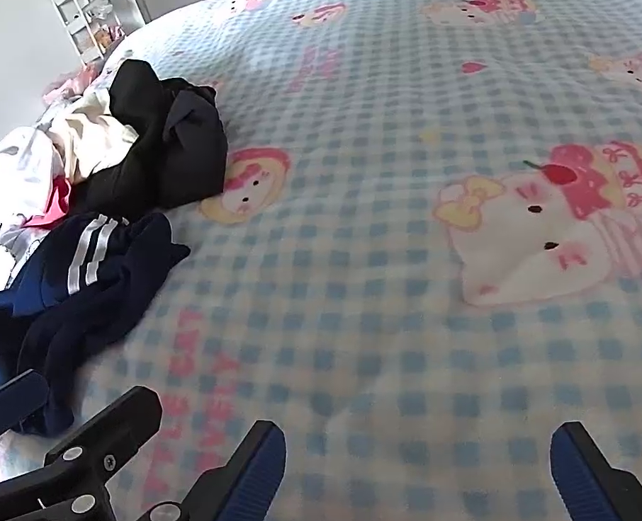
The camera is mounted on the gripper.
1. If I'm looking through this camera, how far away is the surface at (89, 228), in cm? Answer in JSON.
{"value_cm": 37.5}
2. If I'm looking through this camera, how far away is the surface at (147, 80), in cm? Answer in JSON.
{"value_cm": 51.6}
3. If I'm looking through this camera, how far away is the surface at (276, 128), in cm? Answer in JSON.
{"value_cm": 51.7}
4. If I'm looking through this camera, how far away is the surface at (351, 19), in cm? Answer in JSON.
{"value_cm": 73.7}
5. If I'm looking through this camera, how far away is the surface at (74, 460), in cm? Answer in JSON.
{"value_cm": 9.8}
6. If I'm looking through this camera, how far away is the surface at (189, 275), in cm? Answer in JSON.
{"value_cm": 37.0}
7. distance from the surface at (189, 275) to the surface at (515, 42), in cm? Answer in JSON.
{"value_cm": 53.2}
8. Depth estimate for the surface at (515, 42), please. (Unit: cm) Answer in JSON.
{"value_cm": 53.0}
